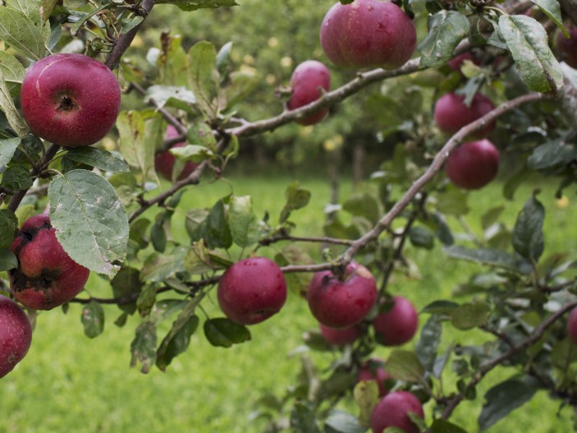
**Question:** Would the green leaf at pixel (89,219) be more than 1000 mm from the camera in this shot? (Y/N)
**Answer:** N

**Question:** Using depth, how far is point (9,16) from the green leaf at pixel (89,219)? Tell me briefly.
**Answer:** roughly 144 mm

**Question:** For this image, determine the depth of point (11,3). Tell me briefly.
**Answer:** Roughly 615 mm.

**Question:** Length of the straight line joining point (11,3) and point (16,343)? Tell me briefly.
**Answer:** About 219 mm apart.

